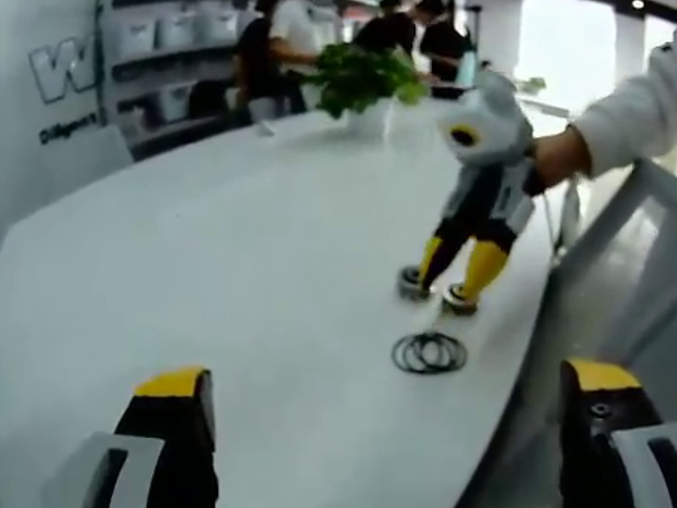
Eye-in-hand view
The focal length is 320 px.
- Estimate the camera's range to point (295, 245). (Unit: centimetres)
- ~43.8 centimeters
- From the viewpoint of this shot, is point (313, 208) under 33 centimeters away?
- no
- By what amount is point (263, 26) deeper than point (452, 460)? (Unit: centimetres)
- ~127.5 centimeters
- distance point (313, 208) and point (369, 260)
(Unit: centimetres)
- ~18.0 centimeters
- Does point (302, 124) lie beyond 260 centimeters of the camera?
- no
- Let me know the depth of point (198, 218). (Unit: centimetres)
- ~52.9 centimeters
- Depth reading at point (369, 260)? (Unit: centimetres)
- ~39.7 centimeters
